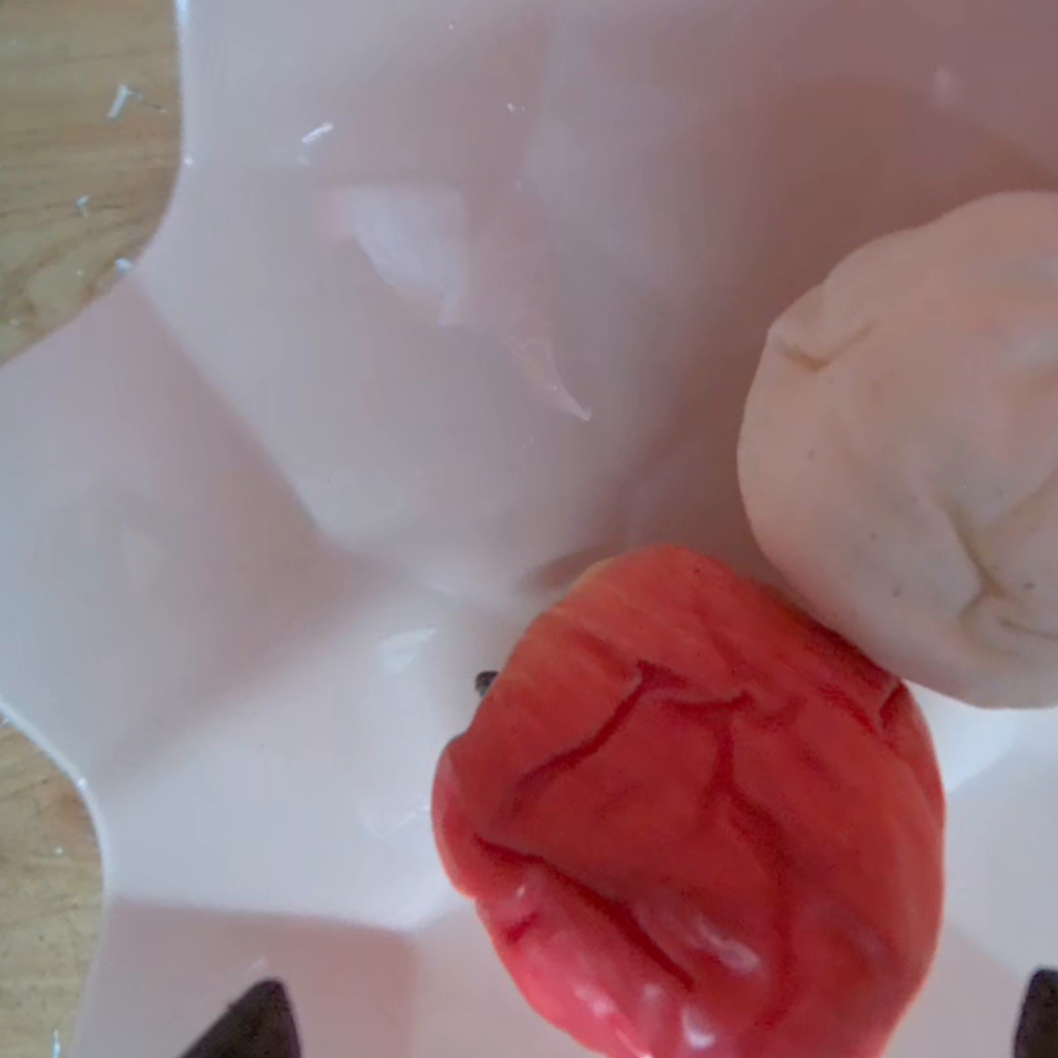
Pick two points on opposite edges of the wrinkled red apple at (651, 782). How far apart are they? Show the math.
Real size ≈ 6.4 cm
Edge pixels: (514, 653), (901, 1019)
Size in the image = sqrt((901 - 514)^2 + (1019 - 653)^2) = 533 px
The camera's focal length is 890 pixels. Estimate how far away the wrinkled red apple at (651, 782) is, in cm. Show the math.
Distance = focal length * real size / size in the image = 890 * 6.4 / 533 = 10.7 cm
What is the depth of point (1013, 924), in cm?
16.0
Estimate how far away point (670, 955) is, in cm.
10.5
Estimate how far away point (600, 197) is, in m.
0.152
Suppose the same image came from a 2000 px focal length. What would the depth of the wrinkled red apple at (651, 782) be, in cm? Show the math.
Distance = focal length * real size / size in the image = 2000 * 6.4 / 533 = 24.0 cm
